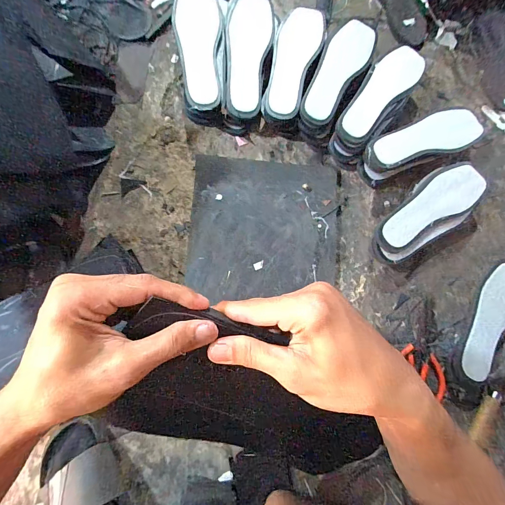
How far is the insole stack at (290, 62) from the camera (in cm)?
61.5
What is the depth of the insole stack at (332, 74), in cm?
61.8
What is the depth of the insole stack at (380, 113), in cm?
62.1
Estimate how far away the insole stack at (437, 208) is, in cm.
58.6
